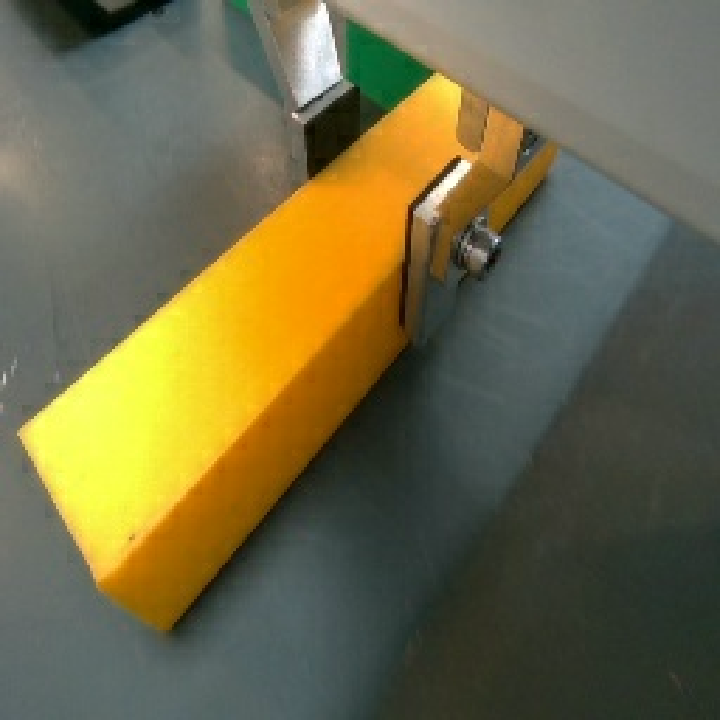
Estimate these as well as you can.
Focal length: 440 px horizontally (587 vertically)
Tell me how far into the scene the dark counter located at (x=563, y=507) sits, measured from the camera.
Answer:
108 mm.
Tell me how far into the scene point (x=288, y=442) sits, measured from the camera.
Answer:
111 mm.
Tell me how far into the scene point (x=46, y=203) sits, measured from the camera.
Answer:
185 mm.
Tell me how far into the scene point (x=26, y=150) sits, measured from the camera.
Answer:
200 mm.
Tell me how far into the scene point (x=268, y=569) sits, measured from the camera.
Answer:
122 mm.
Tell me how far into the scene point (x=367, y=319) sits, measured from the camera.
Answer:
114 mm.
